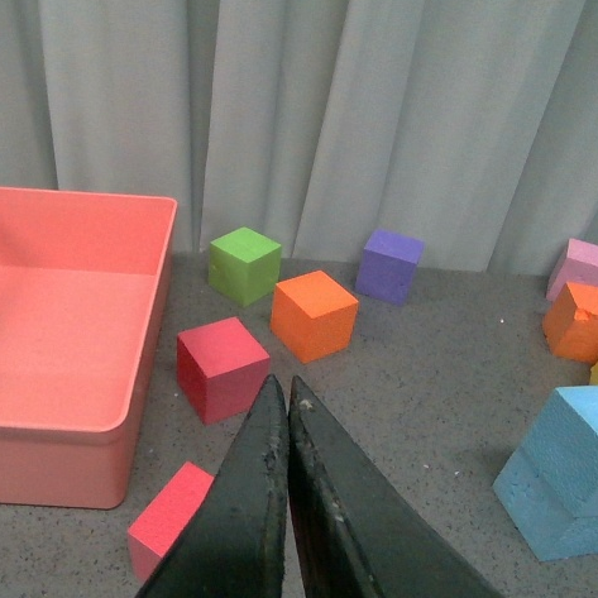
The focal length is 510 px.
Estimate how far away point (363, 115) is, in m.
0.563
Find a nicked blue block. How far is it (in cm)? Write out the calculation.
Location: (579, 440)
Endpoints: (577, 387), (577, 515)
Size in the image = 515 - 387 = 128 px
Real size ≈ 8.0 cm
Distance = focal length × real size / size in the image = 510 × 8.0 / 128 = 31.9 cm
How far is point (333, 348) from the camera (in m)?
0.520
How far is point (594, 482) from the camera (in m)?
0.302
